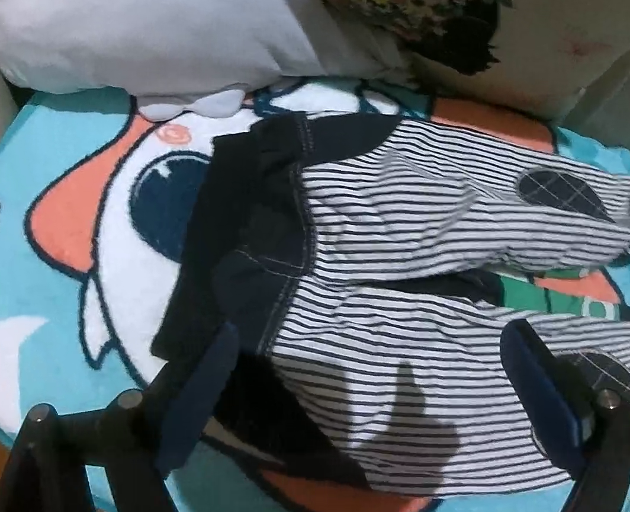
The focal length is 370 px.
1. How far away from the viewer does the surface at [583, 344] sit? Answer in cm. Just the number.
18.8
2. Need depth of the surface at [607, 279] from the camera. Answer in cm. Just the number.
23.1
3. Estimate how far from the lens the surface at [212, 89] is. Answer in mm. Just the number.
266
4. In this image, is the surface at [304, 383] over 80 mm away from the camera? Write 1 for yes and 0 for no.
1
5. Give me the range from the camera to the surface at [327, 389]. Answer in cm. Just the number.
19.6
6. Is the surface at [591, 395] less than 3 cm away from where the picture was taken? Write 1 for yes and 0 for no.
0
